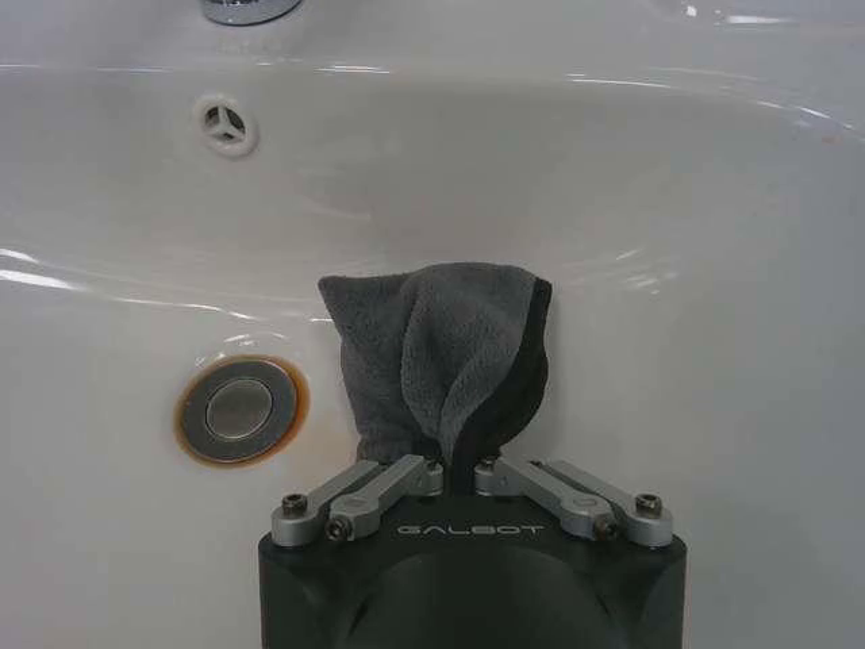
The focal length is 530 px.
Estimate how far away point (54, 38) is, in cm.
23.6
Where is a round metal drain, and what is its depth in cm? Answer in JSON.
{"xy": [238, 413], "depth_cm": 26.5}
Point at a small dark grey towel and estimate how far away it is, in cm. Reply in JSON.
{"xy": [439, 358], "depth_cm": 18.4}
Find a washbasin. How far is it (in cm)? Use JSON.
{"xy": [683, 195], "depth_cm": 20.8}
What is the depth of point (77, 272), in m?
0.282
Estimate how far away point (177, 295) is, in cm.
28.9
